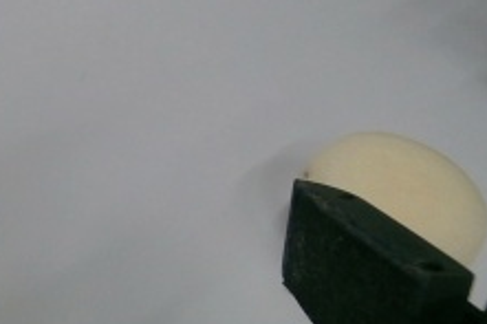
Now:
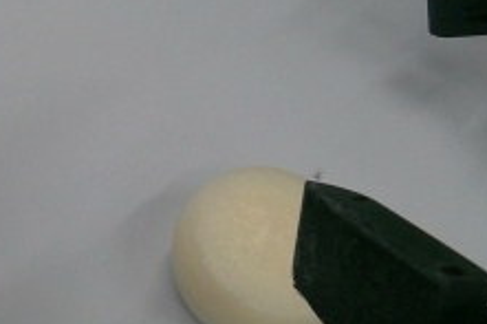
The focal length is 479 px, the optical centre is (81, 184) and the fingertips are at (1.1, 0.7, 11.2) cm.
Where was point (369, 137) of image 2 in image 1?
[468, 122]
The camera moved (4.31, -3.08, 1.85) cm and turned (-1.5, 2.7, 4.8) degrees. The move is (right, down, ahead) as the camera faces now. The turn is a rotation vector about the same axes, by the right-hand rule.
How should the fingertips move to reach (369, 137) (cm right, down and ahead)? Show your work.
Same point in image 1: (468, 122)
Lens distortion: small
Without the rotation = (468, 122) rotated by (1.5, -2.7, -4.8) degrees = (427, 81)
Parallax in x = 427 − 369 = 58 px
Pixels from centre = 427 − 81 = 346 px
Depth = (focal length × move right − pixels from centre × move ahead) / parallax = (479 × 4.31 − 346 × 1.85) / 58 = (2064.49 − 640.1) / 58 = 1424.39 / 58 = 24.6 cm
Right of the camera ≈ 15.0 cm
Down from the camera ≈ -2.4 cm
From the fingertips = (right, down, depth) − fingertips = (15.0, -2.4, 24.6) − (1.1, 0.7, 11.2) = (13.9, -3.1, 13.4) cm
Between the fingers? no
